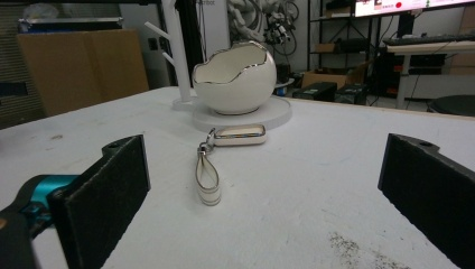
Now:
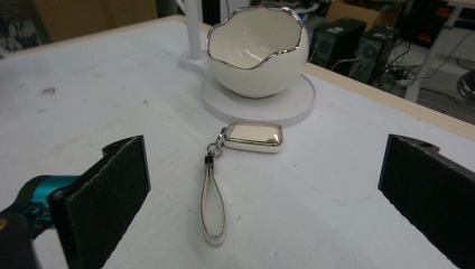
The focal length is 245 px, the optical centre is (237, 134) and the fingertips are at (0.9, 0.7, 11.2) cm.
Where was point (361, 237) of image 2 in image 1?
[346, 181]
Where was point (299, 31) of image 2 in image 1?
[265, 54]
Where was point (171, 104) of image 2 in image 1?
[167, 130]
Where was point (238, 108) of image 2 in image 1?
[224, 121]
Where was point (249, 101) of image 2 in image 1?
[234, 116]
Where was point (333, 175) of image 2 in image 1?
[315, 150]
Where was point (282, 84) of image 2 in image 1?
[259, 97]
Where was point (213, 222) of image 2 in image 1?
[208, 180]
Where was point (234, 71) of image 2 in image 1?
[217, 87]
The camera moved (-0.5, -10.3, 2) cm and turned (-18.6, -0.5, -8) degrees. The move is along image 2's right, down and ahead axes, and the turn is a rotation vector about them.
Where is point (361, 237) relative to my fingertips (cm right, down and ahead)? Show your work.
Match in image 1: (346, 181)
Lens distortion: small
Corrected for the turn = (346, 181) rotated by (18.6, 0.5, 8) degrees = (345, 116)
Disparity in y = 116 − 237 = -121 px
Pixels from centre = 116 − 134 = -18 px
Depth = (focal length × move down − pixels from centre × move ahead) ÷ disparity = (245 × (-10.3) − (-18) × 2) ÷ (-121) = (-2523.5 − (-36)) ÷ (-121) = -2487.5 ÷ (-121) = 20.6 cm
Right of the camera = (x − centre x) × depth ÷ focal length = (361 − 237) × 20.6 ÷ 245 = 10.4 cm
Down from the camera = (y − centre y) × depth ÷ focal length = (237 − 134) × 20.6 ÷ 245 = 8.7 cm
Offset = (right, down, depth) − fingertips = (10.4, 8.7, 20.6) − (0.9, 0.7, 11.2) = (9.5, 8.0, 9.4) cm
Is that point where the fingertips would close? no
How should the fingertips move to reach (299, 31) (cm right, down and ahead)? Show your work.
Match in image 1: (265, 54)
Lens distortion: small
Corrected for the turn = (265, 54) rotated by (18.6, 0.5, 8) degrees = (292, -42)
Disparity in y = -42 − 31 = -73 px
Pixels from centre = -42 − 134 = -176 px
Depth = (focal length × move down − pixels from centre × move ahead) ÷ disparity = (245 × (-10.3) − (-176) × 2) ÷ (-73) = (-2523.5 − (-352)) ÷ (-73) = -2171.5 ÷ (-73) = 29.7 cm
Right of the camera = (x − centre x) × depth ÷ focal length = (299 − 237) × 29.7 ÷ 245 = 7.5 cm
Down from the camera = (y − centre y) × depth ÷ focal length = (31 − 134) × 29.7 ÷ 245 = -12.5 cm
Offset = (right, down, depth) − fingertips = (7.5, -12.5, 29.7) − (0.9, 0.7, 11.2) = (6.6, -13.2, 18.5) cm
Is that point where the fingertips would close? no
